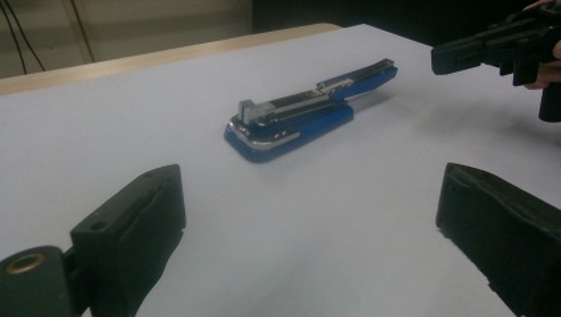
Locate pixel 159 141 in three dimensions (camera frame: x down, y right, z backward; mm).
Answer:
(-14, -104, -248)

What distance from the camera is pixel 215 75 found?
35.7 centimetres

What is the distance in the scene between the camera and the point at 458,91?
38.3 centimetres

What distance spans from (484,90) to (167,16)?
4.693ft

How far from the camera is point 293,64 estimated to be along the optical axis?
0.408m

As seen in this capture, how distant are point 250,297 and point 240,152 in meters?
0.122

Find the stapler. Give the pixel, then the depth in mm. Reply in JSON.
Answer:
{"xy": [298, 119], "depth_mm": 261}

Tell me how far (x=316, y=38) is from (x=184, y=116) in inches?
12.67

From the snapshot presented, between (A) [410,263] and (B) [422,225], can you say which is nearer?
(A) [410,263]

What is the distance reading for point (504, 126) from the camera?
32.1cm

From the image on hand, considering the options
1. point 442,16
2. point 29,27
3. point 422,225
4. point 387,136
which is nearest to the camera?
point 422,225

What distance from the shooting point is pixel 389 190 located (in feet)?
0.741

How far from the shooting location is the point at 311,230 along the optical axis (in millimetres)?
191

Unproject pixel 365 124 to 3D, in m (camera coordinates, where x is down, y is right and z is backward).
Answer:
(-0.035, 0.090, -0.298)

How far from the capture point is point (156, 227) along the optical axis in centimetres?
7.5

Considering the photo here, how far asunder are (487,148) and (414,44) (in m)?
0.318

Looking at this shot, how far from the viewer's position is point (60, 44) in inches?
45.46

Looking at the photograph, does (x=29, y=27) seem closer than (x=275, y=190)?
No
